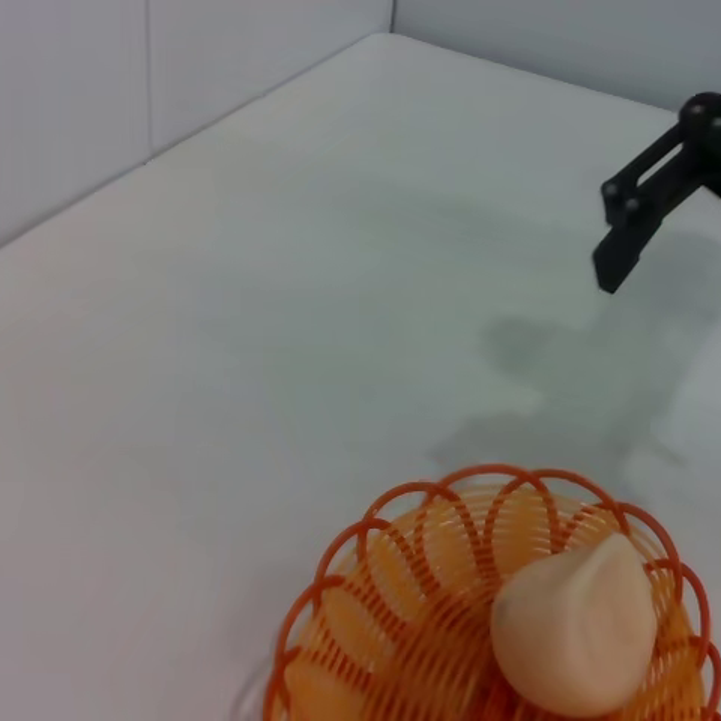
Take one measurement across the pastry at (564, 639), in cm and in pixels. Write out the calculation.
Real size ≈ 5.4 cm
Endpoints: (497, 664), (654, 606)
Apparent size = sqrt((654 - 497)^2 + (664 - 606)^2) = 167 px
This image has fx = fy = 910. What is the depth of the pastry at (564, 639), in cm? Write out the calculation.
Distance = focal length * real size / apparent size = 910 * 5.4 / 167 = 29.4 cm
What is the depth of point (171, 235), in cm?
53.8
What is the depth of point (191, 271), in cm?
51.2
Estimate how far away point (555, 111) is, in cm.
78.9
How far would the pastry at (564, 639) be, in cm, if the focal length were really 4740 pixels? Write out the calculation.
Distance = focal length * real size / apparent size = 4740 * 5.4 / 167 = 153.3 cm
